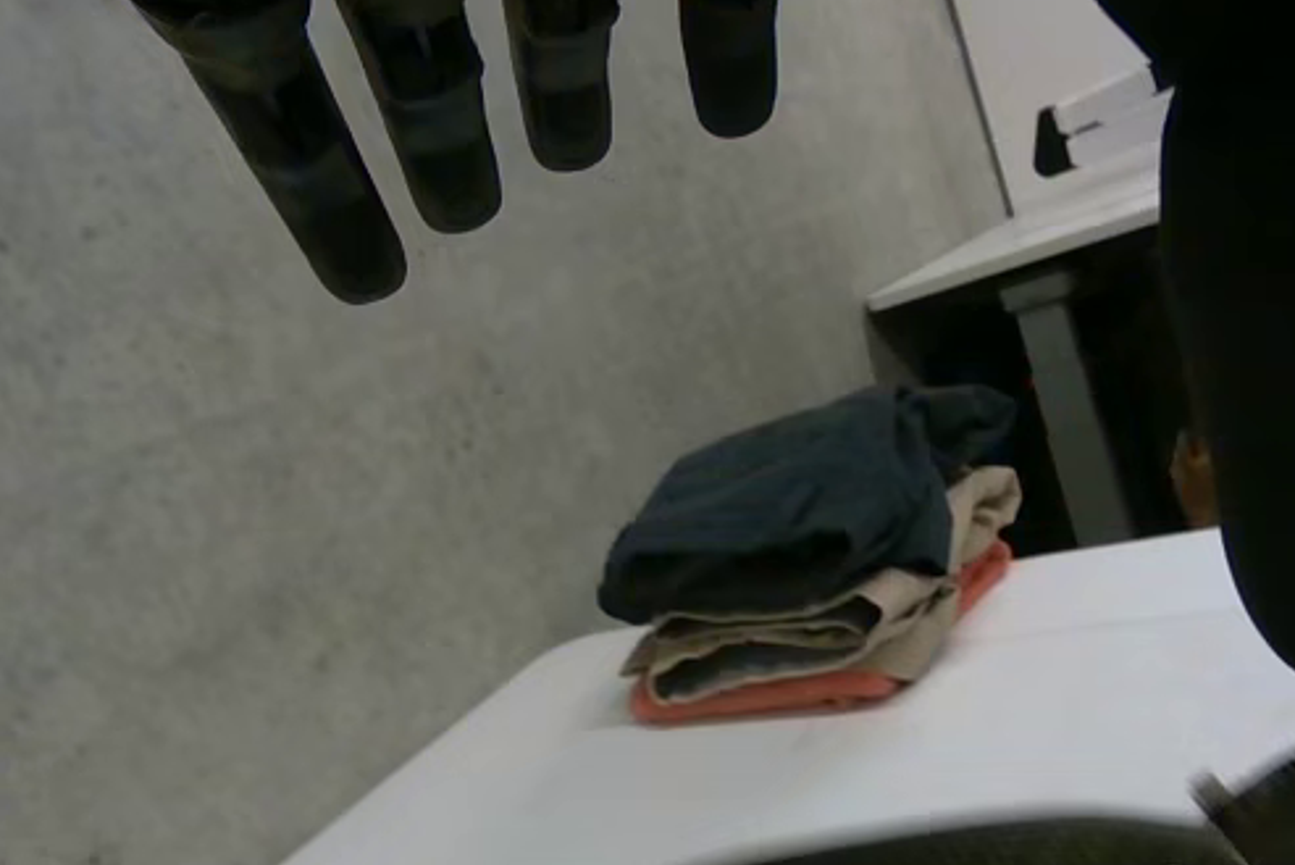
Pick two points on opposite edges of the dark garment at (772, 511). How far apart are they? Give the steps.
Physical size: about 23.5 cm
Edges: (612, 548), (963, 469)
Size in the image = sqrt((963 - 612)^2 + (548 - 469)^2) = 360 px
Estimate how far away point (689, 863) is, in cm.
52.4
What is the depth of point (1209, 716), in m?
0.488
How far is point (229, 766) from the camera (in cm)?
71.1
